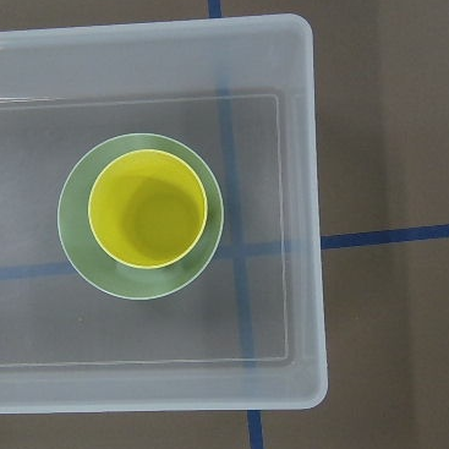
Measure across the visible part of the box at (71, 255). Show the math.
Real size: about 23.7 cm
Edges: (67, 28), (74, 410)
Size in pixels = sqrt((74 - 67)^2 + (410 - 28)^2) = 382 px
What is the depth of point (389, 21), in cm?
44.8
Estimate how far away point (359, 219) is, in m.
0.44
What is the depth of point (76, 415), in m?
0.44
